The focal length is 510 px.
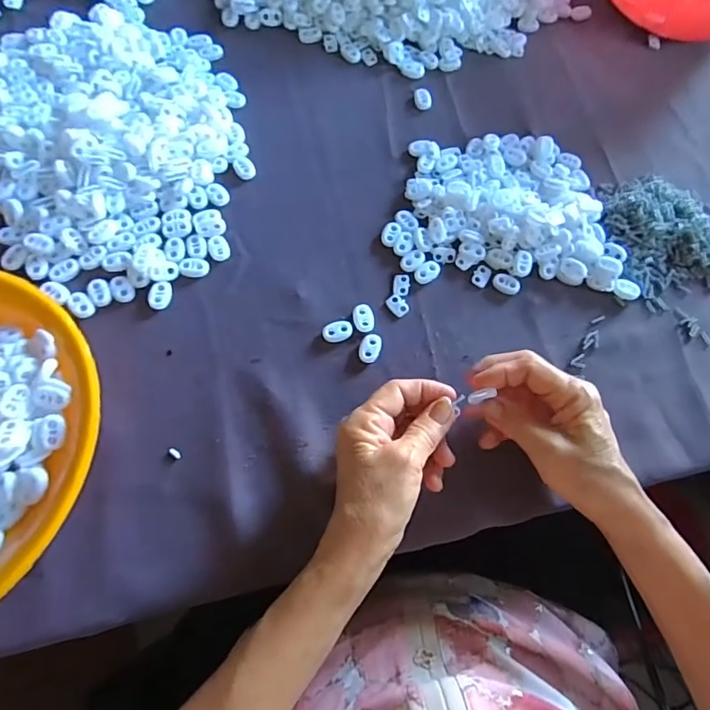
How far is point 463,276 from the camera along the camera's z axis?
1.350 ft

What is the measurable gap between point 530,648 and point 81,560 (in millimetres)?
295

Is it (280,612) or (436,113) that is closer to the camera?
(280,612)

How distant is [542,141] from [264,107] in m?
0.260

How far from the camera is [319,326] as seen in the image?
403 millimetres

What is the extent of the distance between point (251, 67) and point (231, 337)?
278 millimetres

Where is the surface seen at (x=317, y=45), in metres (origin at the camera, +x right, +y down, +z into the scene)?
(-0.035, -0.314, 0.502)

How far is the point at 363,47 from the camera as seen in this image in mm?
495

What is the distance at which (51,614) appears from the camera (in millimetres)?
354

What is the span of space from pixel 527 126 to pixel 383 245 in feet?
0.664

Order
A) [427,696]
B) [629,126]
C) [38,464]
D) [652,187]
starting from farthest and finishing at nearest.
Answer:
[629,126] → [652,187] → [38,464] → [427,696]

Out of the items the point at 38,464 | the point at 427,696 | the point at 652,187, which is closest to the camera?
the point at 427,696

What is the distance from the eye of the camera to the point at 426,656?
0.313m

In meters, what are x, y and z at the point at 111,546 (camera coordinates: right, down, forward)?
(-0.153, 0.122, 0.362)

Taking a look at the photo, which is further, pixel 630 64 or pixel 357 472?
pixel 630 64

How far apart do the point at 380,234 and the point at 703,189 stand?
1.023 ft

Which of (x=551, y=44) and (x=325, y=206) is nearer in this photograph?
(x=325, y=206)

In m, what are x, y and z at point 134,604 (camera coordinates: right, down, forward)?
(-0.136, 0.157, 0.357)

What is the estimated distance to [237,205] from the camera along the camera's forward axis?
440mm

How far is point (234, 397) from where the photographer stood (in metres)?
0.388

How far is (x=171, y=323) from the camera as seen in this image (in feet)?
1.353

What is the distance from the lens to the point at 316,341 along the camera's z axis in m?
0.400

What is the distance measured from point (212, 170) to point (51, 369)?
0.661 feet
